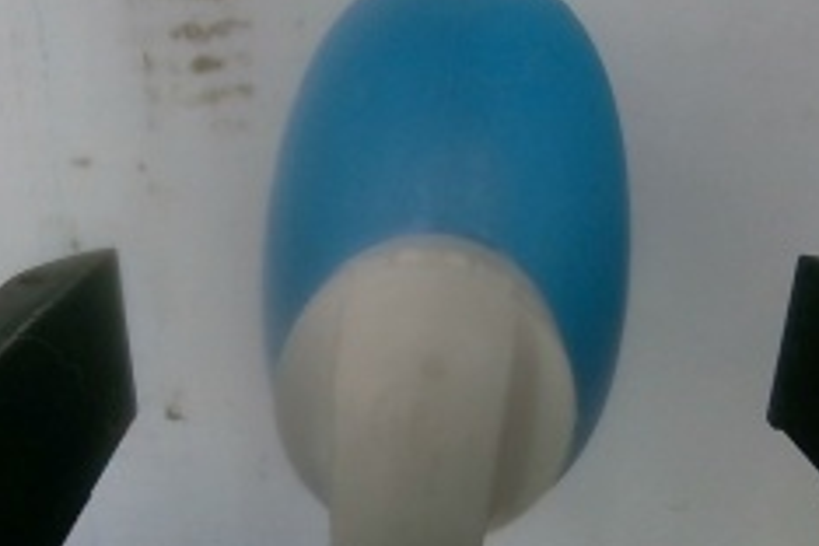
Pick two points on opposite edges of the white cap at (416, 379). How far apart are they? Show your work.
Physical size ≈ 3.2 cm
Opposite edges: (359, 256), (486, 529)
Size in pixels = √((486 - 359)² + (529 - 256)²) = 301 px
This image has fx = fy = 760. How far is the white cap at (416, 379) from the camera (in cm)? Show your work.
Distance = focal length · physical size / size in pixels = 760 · 3.2 / 301 = 8.1 cm
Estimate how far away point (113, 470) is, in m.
0.312
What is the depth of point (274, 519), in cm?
30.8
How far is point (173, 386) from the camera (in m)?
0.298
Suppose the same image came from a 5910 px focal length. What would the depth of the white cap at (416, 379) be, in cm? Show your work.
Distance = focal length · physical size / size in pixels = 5910 · 3.2 / 301 = 62.8 cm
